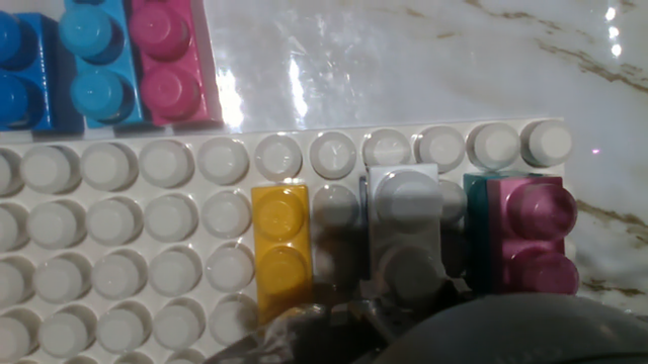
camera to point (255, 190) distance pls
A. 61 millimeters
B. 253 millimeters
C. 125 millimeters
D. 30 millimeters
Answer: B
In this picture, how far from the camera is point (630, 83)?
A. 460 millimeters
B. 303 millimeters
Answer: B
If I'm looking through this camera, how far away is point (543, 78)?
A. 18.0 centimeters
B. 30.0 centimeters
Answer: B
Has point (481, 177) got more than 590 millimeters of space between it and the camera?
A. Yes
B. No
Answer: B
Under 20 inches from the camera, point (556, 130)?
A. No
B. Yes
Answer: B
